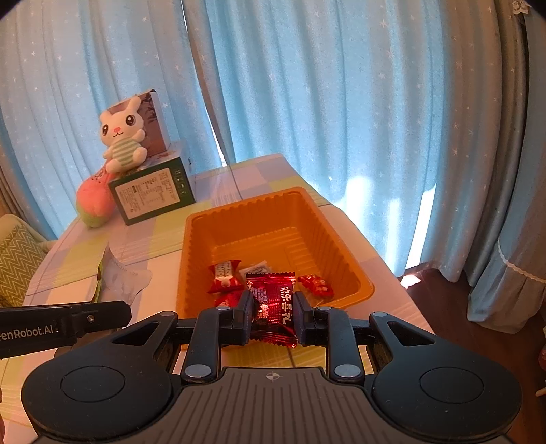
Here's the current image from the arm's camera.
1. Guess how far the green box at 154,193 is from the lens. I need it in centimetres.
58.4
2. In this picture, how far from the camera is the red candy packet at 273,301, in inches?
5.5
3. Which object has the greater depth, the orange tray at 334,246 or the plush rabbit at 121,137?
plush rabbit
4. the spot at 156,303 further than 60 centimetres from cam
Nope
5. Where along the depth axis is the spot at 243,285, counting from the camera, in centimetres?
35.8
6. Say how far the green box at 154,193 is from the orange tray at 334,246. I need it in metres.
0.472
